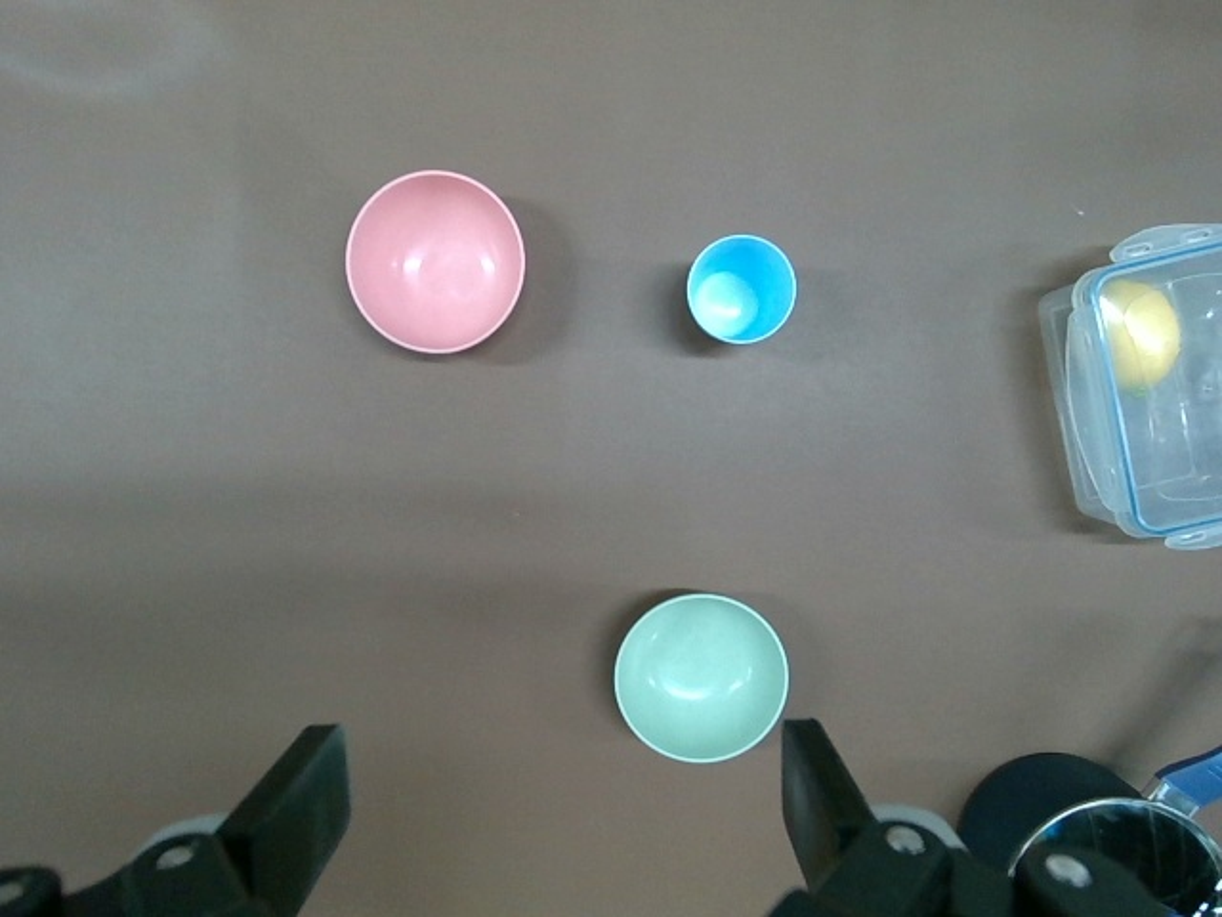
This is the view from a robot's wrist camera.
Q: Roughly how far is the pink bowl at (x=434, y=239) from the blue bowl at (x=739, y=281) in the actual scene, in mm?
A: 247 mm.
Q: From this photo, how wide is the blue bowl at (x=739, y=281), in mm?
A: 85 mm.
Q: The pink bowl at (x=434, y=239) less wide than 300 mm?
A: Yes.
